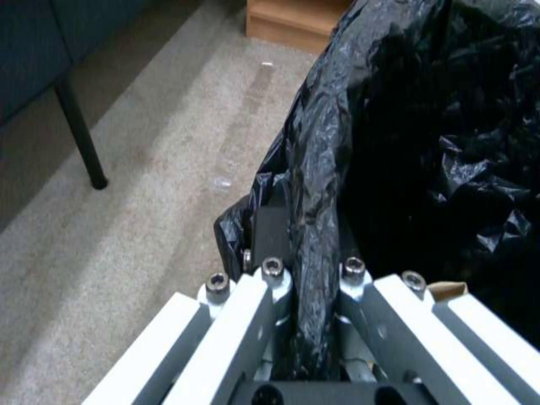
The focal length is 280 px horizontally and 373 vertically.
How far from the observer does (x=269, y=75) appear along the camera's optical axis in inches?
32.04

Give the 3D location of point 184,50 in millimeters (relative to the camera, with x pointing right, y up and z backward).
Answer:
(-261, 353, -846)

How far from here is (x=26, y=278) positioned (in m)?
0.43

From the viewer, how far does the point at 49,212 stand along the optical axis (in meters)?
0.49

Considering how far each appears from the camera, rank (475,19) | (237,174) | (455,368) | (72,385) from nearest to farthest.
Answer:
(455,368) < (475,19) < (72,385) < (237,174)

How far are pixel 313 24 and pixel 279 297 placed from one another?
3.018ft

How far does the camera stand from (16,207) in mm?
491

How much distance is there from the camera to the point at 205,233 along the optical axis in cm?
49.9

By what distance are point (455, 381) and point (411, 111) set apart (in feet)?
0.46

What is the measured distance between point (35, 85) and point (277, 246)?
16.12 inches

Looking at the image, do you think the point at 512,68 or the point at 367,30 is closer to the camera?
the point at 367,30

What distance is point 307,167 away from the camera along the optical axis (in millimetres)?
107

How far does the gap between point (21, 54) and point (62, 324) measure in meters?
0.27

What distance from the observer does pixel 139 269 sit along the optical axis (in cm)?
45.0

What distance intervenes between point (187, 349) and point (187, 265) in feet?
1.32

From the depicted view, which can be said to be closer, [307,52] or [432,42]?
[432,42]

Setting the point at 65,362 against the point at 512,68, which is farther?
the point at 65,362

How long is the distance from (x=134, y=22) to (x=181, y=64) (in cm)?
27.0

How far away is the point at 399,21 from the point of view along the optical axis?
131 mm

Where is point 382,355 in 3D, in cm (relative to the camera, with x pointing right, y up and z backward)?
(3.4, -3.5, -8.3)

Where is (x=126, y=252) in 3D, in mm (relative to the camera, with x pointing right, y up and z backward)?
(-241, -63, -464)

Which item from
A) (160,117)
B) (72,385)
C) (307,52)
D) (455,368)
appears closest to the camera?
(455,368)

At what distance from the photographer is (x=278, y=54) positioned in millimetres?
891
